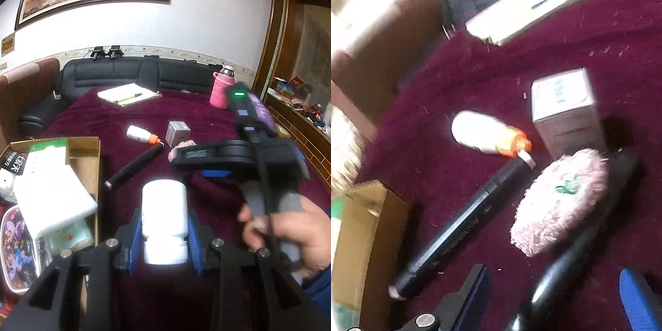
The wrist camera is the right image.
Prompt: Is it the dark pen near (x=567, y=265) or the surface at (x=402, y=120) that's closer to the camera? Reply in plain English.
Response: The dark pen near (x=567, y=265) is the nearer one.

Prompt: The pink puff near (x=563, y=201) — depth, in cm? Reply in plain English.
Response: 11.5 centimetres, roughly.

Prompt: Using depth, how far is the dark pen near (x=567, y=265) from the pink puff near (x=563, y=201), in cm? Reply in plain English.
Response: 3.2 centimetres or so.

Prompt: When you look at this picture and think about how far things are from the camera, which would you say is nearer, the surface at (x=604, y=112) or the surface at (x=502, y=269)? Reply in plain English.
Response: That's the surface at (x=502, y=269).

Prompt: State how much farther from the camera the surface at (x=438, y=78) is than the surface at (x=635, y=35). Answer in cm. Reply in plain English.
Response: Around 15.7 centimetres, I think.

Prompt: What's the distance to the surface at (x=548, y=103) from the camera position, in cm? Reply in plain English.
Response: Approximately 13.9 centimetres.

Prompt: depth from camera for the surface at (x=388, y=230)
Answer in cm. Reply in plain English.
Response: The depth is 19.6 centimetres.

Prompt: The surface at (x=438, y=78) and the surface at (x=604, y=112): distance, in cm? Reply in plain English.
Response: They're about 27.1 centimetres apart.

